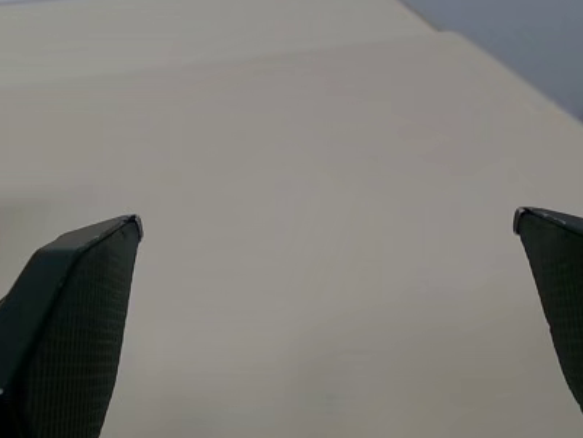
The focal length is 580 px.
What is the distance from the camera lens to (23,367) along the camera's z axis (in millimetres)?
61

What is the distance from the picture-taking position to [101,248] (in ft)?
0.274

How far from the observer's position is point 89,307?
79 millimetres

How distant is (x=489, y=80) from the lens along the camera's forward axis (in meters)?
0.431

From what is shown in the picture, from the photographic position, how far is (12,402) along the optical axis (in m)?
0.059

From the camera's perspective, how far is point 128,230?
0.327 ft

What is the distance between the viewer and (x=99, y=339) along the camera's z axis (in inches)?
3.28

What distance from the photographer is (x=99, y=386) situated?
0.276 feet

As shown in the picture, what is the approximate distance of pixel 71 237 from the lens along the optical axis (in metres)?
0.087
